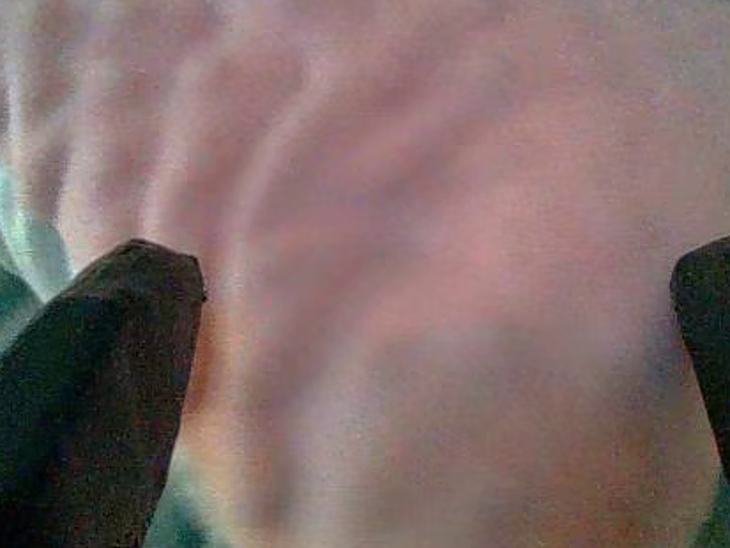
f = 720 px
What distance separates the pillow at column 421, row 197 from the camera?
[A] 4 centimetres
[B] 12 centimetres
[C] 22 centimetres
[D] 7 centimetres
[B]
What's the camera depth reading for pixel column 9, row 303?
[A] 16 centimetres
[B] 9 centimetres
[A]
Distance of the pillow at column 421, row 197 relative to pixel column 605, row 407?
[A] 8 centimetres
[B] 5 centimetres
[B]
I want the one farther from the camera, pixel column 276, row 85 or pixel column 605, row 407.
[A] pixel column 276, row 85
[B] pixel column 605, row 407
[A]
